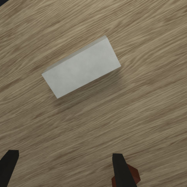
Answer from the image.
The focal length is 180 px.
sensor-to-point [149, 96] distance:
45.7 cm
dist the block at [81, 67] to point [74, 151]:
26.9 cm
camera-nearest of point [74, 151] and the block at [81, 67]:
the block at [81, 67]
